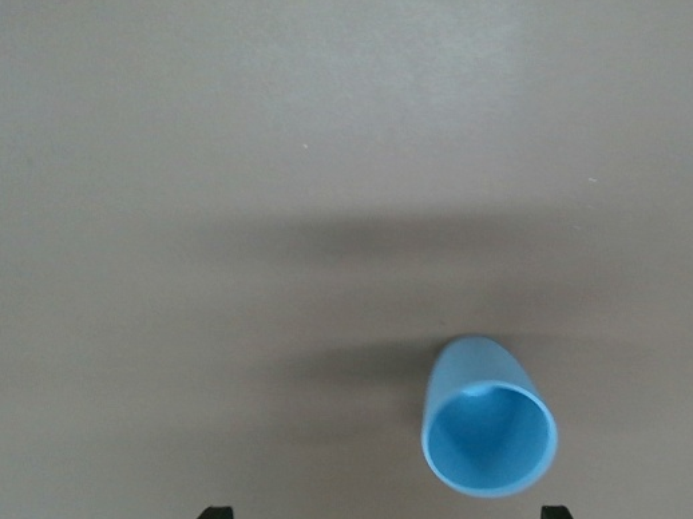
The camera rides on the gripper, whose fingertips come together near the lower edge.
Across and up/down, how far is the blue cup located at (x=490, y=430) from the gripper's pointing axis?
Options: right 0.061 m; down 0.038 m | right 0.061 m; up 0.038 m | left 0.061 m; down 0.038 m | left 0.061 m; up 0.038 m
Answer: right 0.061 m; down 0.038 m
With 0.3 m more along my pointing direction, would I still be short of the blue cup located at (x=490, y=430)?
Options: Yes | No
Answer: No
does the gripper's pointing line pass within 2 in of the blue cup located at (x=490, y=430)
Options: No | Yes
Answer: No
